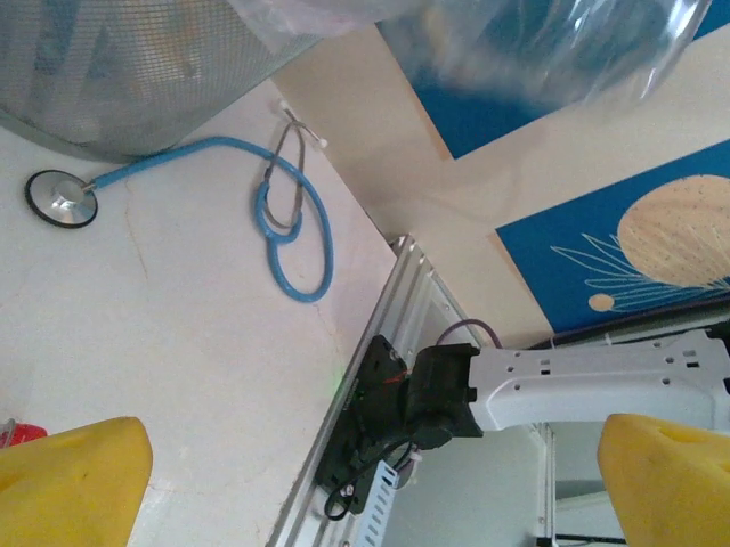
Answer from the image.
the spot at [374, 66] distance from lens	58 cm
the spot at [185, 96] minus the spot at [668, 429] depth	21 cm
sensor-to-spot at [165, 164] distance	40 cm
